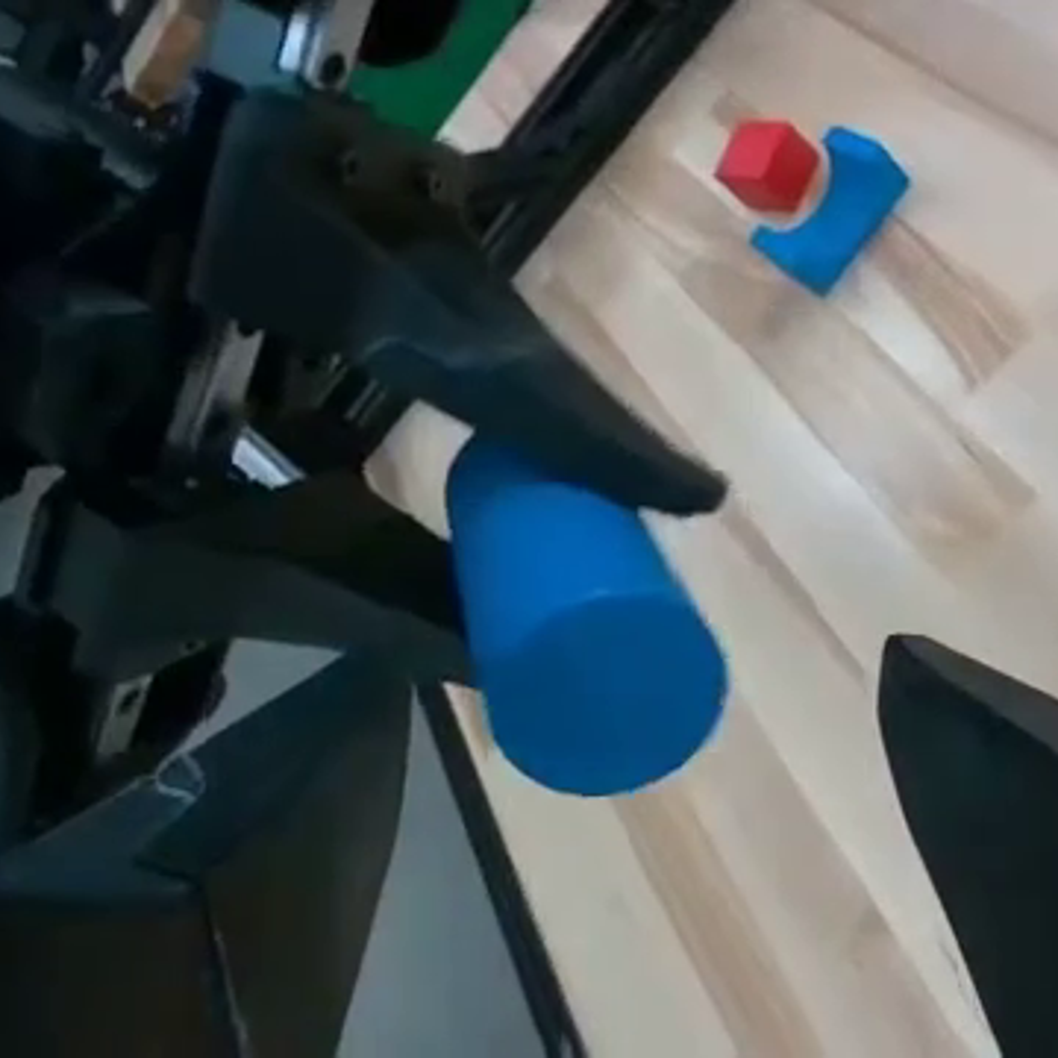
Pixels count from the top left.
- object width the red block located at (768, 163) (centimetres): 4.2
